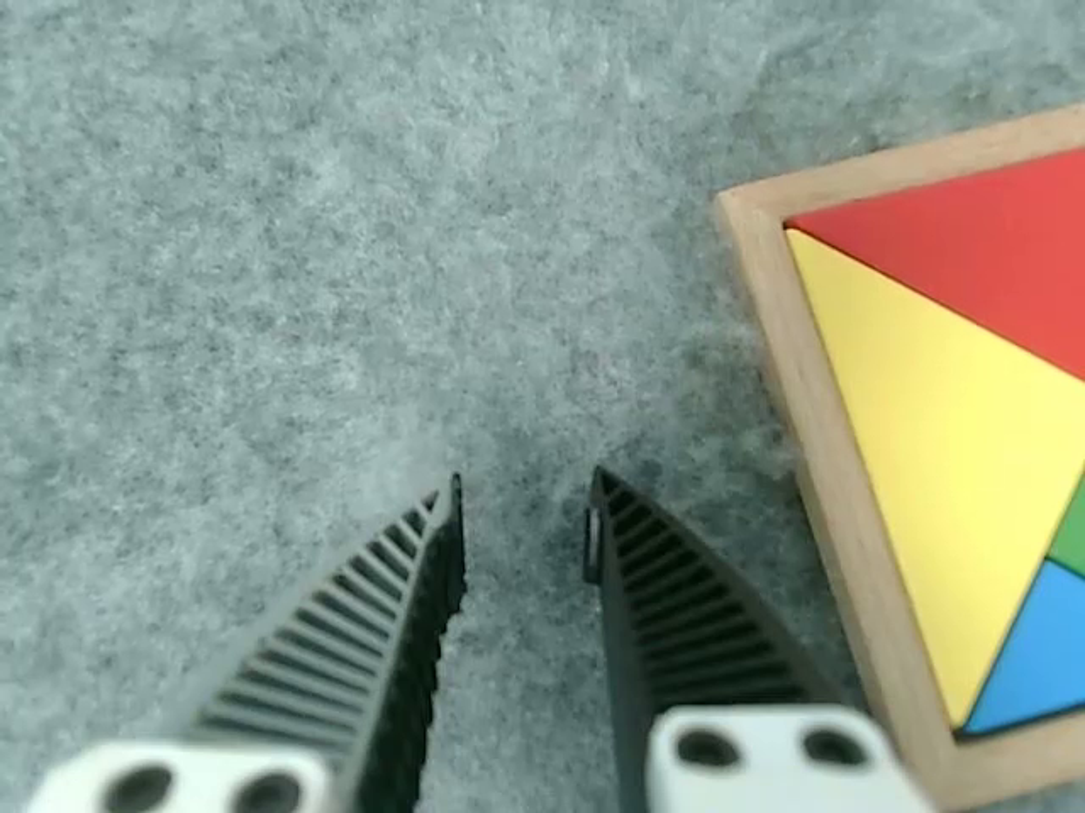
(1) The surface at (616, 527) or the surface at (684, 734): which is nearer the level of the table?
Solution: surface at (616, 527)
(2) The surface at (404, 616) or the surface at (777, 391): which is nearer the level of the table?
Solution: surface at (777, 391)
